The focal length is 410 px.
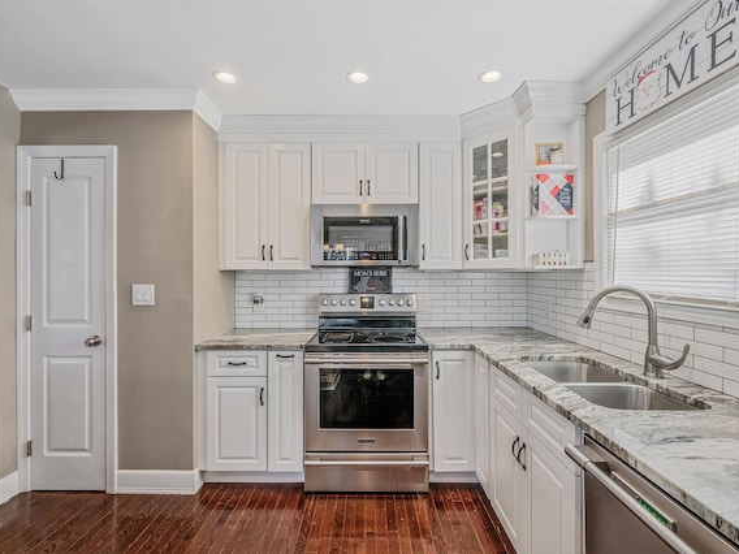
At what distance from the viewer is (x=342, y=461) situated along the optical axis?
256 cm

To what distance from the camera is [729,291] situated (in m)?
1.51

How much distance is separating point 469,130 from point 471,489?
2.44 metres

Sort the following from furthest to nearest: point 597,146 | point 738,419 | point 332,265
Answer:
point 332,265 → point 597,146 → point 738,419

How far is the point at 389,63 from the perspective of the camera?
220 cm

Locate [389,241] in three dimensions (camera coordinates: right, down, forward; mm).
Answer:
(147, -260, 2963)

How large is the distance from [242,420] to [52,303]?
1.40 meters

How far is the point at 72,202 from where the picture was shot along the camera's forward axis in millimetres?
2563

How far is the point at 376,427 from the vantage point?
2578 mm

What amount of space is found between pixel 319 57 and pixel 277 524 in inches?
100.0

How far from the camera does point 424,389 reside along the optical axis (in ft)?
8.46

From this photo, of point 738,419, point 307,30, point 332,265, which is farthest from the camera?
point 332,265

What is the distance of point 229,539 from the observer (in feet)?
6.98

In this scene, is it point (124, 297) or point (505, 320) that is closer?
point (124, 297)

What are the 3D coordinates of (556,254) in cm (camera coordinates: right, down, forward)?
(117, -14, 255)

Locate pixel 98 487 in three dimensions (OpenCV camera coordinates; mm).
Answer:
(-1702, 1319, 2555)

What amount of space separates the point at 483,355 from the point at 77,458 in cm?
260

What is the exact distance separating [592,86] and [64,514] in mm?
3919

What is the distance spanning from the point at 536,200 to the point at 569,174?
0.26 metres

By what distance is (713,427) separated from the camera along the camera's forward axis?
46.9 inches

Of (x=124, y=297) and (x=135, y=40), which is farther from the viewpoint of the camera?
(x=124, y=297)

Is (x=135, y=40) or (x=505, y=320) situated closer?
(x=135, y=40)

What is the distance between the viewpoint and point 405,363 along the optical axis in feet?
8.44
